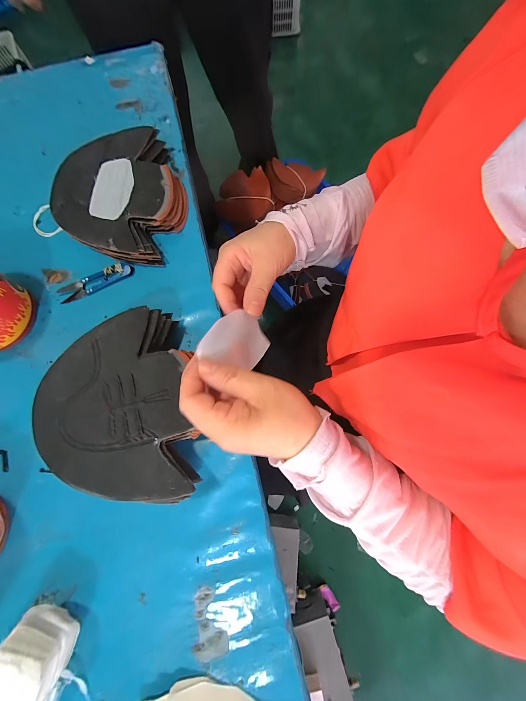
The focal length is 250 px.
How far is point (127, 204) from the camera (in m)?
0.351
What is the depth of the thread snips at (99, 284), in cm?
35.8
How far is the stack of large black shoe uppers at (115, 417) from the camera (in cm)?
28.8
